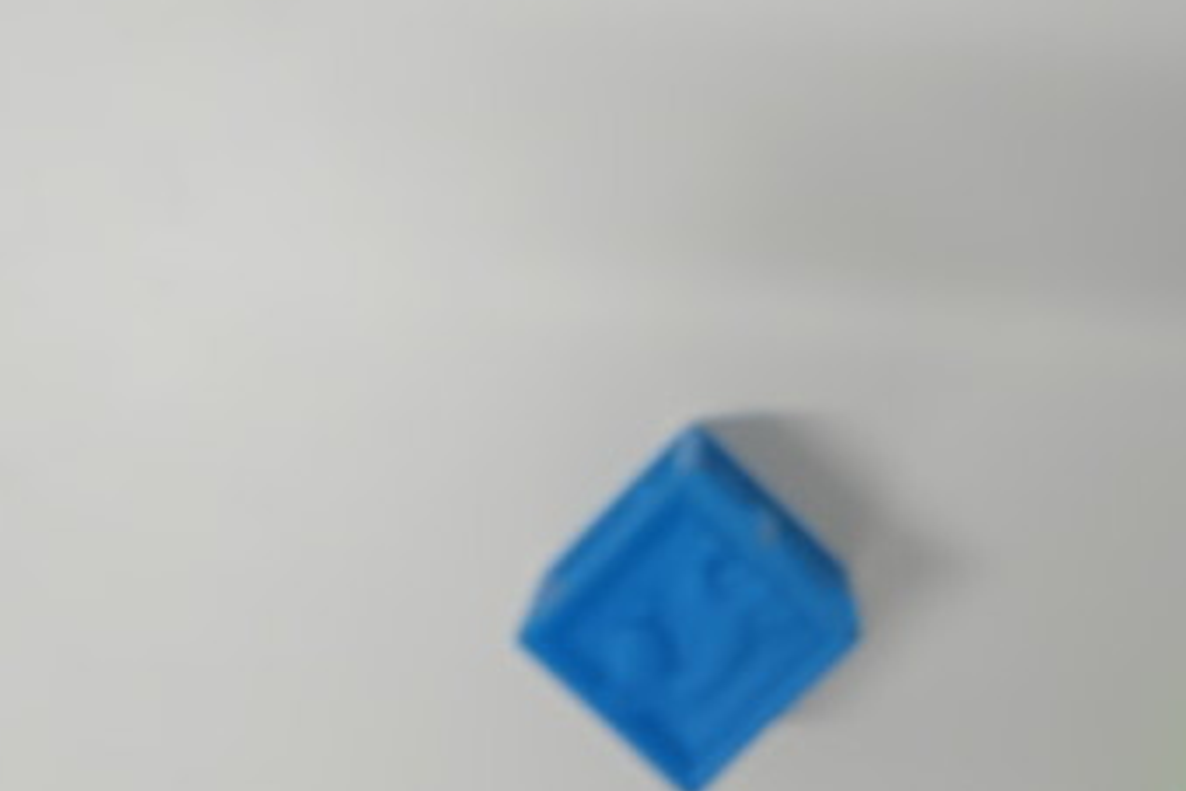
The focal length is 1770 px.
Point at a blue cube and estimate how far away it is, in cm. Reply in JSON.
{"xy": [697, 607], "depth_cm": 38.0}
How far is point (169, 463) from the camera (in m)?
0.42
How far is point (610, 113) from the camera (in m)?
0.40
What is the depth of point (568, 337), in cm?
41.2
